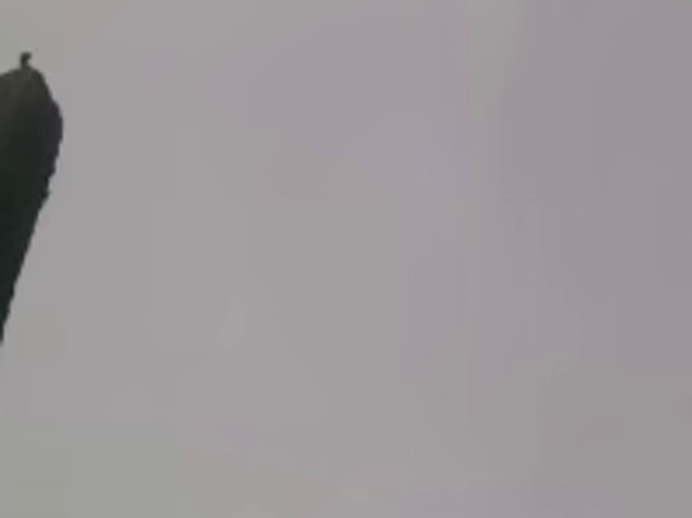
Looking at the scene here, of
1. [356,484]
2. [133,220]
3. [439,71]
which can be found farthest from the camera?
[439,71]

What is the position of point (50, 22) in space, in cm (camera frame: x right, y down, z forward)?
(-11.2, -9.1, 43.0)

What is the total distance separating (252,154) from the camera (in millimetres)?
379

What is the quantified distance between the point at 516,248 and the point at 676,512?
98 mm

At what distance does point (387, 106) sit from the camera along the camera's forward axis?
400 millimetres

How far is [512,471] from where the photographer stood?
11.61 inches

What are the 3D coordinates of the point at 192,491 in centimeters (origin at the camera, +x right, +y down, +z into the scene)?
(-3.7, 5.7, 28.8)

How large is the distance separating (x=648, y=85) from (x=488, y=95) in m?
0.062

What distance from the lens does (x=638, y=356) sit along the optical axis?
322 millimetres

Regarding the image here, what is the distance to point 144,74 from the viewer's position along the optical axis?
16.08 inches

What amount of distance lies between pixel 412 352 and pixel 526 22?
179 millimetres

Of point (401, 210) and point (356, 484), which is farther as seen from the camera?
point (401, 210)

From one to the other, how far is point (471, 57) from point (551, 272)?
113 millimetres

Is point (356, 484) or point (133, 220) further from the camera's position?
point (133, 220)

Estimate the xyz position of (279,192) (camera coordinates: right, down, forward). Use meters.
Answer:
(-0.021, -0.022, 0.365)

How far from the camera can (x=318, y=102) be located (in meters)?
0.400

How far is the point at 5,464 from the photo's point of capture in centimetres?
29.2

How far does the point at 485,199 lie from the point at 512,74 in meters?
0.072

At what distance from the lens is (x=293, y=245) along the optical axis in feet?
1.148

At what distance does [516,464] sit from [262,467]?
2.57 inches

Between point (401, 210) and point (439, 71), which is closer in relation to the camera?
point (401, 210)

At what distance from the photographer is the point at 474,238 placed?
13.92 inches

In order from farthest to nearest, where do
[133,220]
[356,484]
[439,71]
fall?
[439,71]
[133,220]
[356,484]
